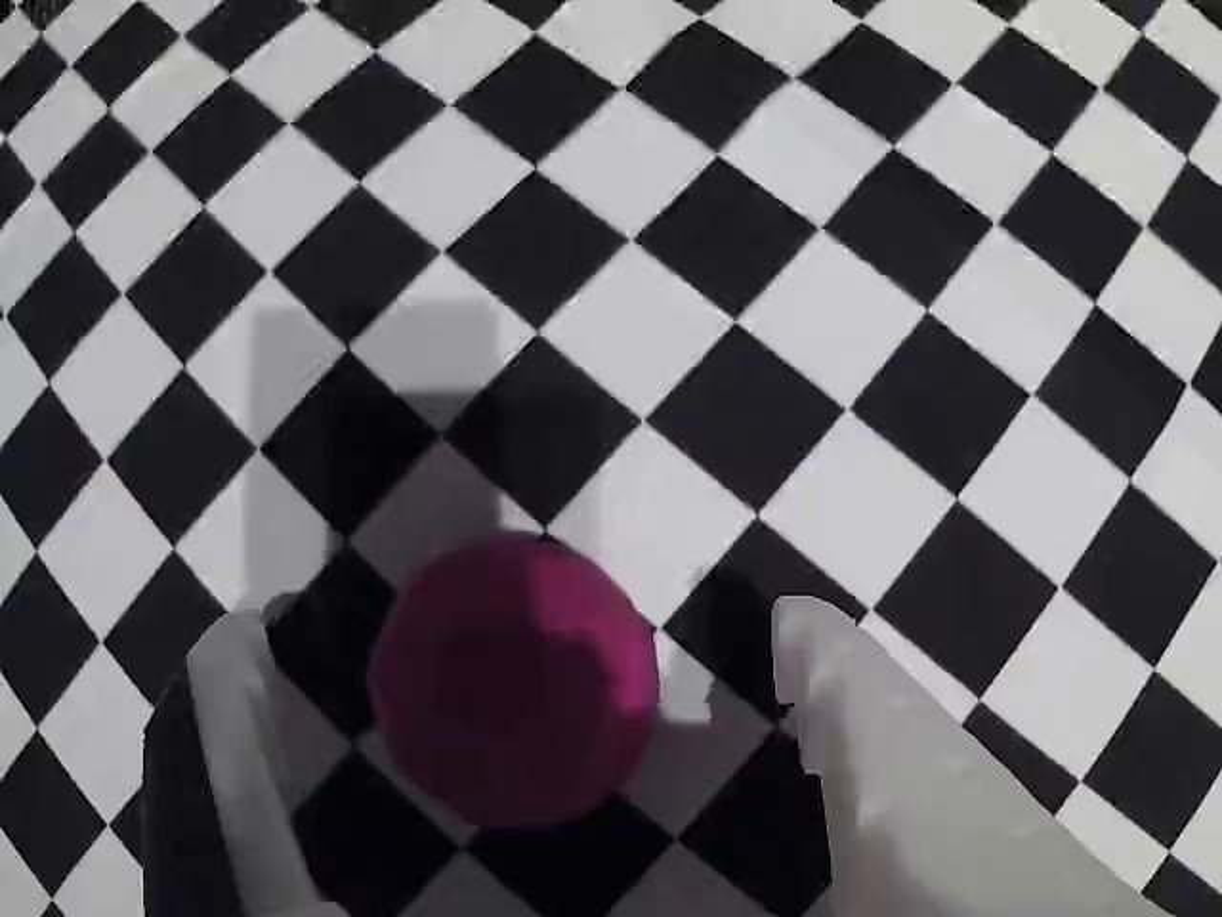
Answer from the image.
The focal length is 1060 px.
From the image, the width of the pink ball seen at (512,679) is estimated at 3.2 cm.
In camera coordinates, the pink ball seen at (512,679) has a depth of 10.6 cm.
